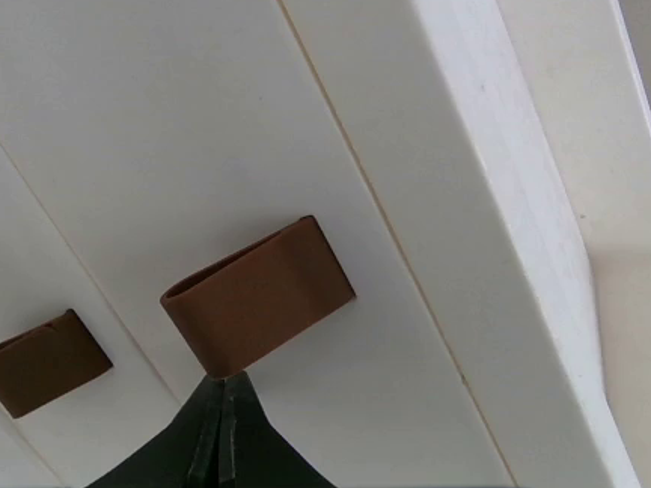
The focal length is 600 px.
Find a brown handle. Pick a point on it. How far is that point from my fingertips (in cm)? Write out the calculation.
Where the fingertips would meet: at (227, 384), depth ≈ 14.9 cm
Brown handle: at (264, 294), depth ≈ 11.8 cm
Ahead = object depth - fingertip depth = 11.8 - 14.9 = -3.1 cm
Right of the fingertips ≈ 0.8 cm
Down from the fingertips ≈ -2.2 cm
Total distance = √(ahead² + right² + down²) = √((-3.1)² + 0.8² + (-2.2)²) = 3.9 cm
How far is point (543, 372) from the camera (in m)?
0.118
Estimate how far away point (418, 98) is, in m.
0.098
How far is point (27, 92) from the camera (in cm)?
12.7
